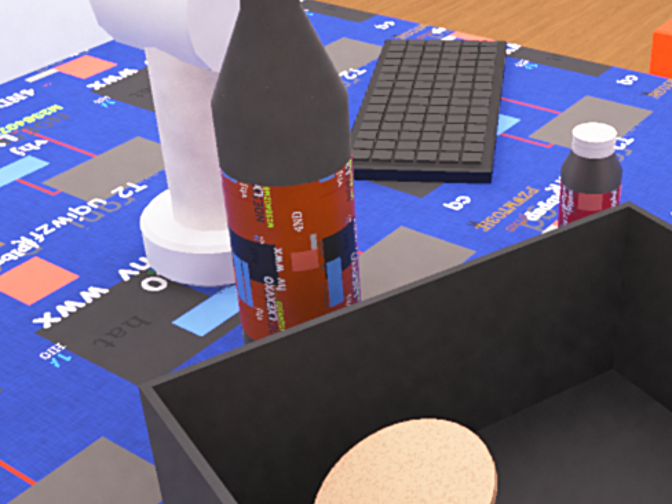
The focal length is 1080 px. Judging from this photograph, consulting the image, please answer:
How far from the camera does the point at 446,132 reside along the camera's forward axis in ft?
3.116

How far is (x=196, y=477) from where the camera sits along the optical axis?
0.454m

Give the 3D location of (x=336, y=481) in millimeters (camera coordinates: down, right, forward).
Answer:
(109, 0, 509)

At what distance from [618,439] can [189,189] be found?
34.8cm

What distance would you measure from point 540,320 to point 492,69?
504 millimetres

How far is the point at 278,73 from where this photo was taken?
22.44 inches

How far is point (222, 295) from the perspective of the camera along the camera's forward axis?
77.9cm

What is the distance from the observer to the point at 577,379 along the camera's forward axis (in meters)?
0.658

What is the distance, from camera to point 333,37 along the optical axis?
3.989ft

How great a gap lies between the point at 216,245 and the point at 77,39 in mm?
532

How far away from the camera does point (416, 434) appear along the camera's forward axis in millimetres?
509

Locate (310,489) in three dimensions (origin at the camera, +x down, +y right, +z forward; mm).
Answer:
(128, -14, 579)

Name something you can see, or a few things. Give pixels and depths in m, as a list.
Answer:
- bottle (590, 174): 0.756 m
- coaster (404, 503): 0.481 m
- keyboard (430, 112): 0.989 m

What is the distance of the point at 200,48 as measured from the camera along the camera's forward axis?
2.270 ft
